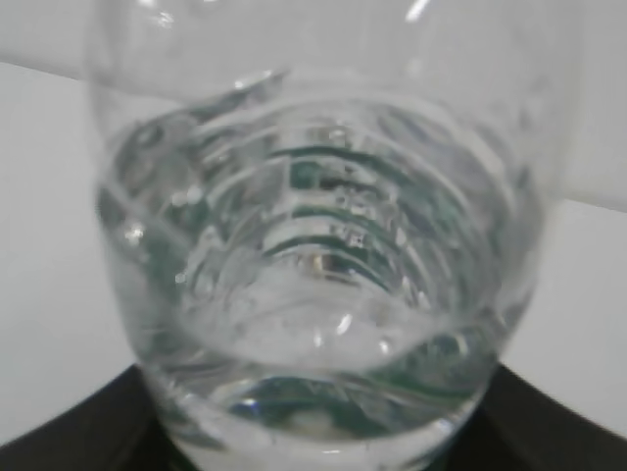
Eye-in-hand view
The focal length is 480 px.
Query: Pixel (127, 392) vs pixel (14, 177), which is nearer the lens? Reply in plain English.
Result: Going with pixel (127, 392).
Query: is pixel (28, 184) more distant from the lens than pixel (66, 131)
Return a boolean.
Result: False
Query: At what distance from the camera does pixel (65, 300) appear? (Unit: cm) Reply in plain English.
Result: It's roughly 37.6 centimetres from the lens.
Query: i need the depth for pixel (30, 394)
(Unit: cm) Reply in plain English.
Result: The depth is 31.8 centimetres.
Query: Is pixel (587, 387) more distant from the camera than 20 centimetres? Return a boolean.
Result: True
